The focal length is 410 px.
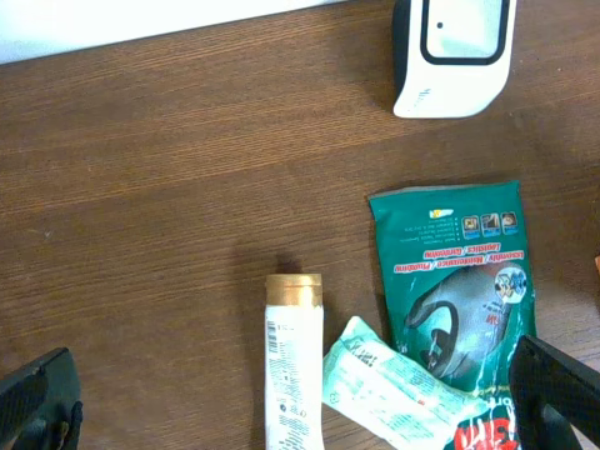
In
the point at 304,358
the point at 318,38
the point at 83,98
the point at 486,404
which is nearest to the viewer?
the point at 304,358

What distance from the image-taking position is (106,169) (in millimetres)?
373

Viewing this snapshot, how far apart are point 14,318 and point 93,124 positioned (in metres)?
0.190

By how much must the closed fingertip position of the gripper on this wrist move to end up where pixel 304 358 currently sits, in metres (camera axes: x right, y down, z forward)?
(0.008, 0.073, 0.230)

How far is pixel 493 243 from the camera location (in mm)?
369

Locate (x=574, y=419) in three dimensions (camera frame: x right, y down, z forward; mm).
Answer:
(44, 31, 67)

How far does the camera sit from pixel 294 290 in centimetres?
33.1

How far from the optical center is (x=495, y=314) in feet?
1.193

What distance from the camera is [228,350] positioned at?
0.364 metres

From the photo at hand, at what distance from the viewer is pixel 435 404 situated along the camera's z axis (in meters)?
0.326

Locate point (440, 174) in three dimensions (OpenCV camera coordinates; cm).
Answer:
(13.7, -5.0, 40.2)

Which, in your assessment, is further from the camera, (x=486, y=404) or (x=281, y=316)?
(x=486, y=404)

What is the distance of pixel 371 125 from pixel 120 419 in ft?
1.169

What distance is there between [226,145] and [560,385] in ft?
1.144

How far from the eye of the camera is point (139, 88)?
38.5 centimetres

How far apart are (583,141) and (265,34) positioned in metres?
0.340

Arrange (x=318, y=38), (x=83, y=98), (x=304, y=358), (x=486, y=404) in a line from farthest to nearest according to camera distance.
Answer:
1. (x=318, y=38)
2. (x=83, y=98)
3. (x=486, y=404)
4. (x=304, y=358)

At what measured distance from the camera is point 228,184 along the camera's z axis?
15.03 inches

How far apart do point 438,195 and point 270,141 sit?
6.48 inches

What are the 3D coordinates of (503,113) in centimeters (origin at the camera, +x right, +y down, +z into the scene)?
(20.5, -11.3, 41.6)

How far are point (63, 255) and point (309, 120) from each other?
0.262 metres

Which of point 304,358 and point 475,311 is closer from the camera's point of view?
point 304,358

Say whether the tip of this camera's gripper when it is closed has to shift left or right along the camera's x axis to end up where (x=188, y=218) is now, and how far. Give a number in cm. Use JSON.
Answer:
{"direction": "left", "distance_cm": 10.0}

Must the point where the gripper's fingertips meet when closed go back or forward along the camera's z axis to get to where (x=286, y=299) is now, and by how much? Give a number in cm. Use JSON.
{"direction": "forward", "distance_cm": 23.5}

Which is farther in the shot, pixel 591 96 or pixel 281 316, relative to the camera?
pixel 591 96

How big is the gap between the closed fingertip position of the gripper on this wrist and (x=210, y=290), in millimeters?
285

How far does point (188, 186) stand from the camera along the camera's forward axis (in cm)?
37.8
